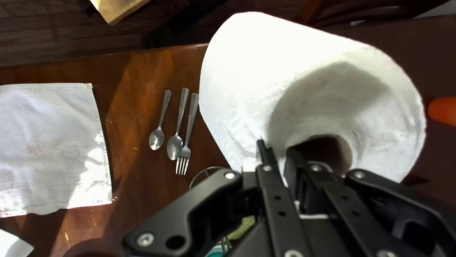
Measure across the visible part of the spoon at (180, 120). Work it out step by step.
Real size ≈ 15.8 cm
Endpoints: (171, 159), (188, 90)
Size in the image = √((188 - 171)² + (159 - 90)²) = 71 px
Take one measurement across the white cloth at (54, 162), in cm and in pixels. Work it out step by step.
Real size ≈ 27.6 cm
Endpoints: (51, 83), (56, 210)
Size in the image = √((56 - 51)² + (210 - 83)²) = 127 px
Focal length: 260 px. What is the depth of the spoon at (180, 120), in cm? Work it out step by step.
Depth = focal length × real size / size in the image = 260 × 15.8 / 71 = 57.9 cm
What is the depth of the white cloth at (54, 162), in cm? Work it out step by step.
Depth = focal length × real size / size in the image = 260 × 27.6 / 127 = 56.5 cm
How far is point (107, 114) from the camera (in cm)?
55.8
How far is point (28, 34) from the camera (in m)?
1.169
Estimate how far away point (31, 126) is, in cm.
53.6
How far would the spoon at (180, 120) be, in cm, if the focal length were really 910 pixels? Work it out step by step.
Depth = focal length × real size / size in the image = 910 × 15.8 / 71 = 202.5 cm
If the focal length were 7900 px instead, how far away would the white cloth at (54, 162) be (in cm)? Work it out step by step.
Depth = focal length × real size / size in the image = 7900 × 27.6 / 127 = 1716.9 cm
